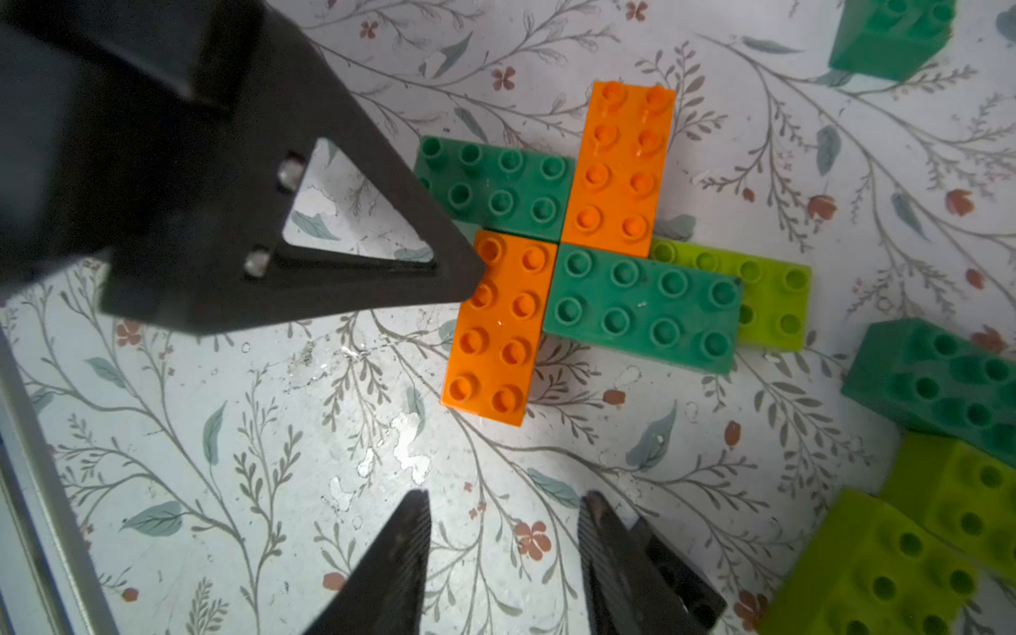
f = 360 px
1. Is the orange brick @ [622, 155] more than 0.07 meters in width?
1. Yes 2. No
2
2. The orange brick @ [622, 155] is how far from the green brick @ [651, 309]?
1. 0.16 meters 2. 0.25 meters 3. 0.06 meters 4. 0.10 meters
3
3. Along whichever side is longest, how long is the green brick @ [651, 309]?
1. 0.04 meters 2. 0.02 meters 3. 0.07 meters
3
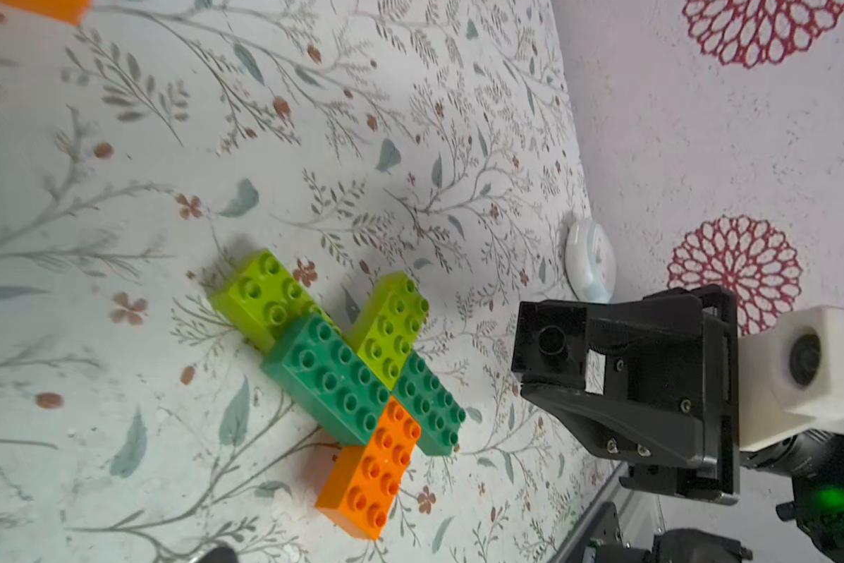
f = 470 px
4. The lime green brick @ [394, 312] is how far from the orange brick @ [361, 489]?
1. 0.19 meters 2. 0.09 meters
2
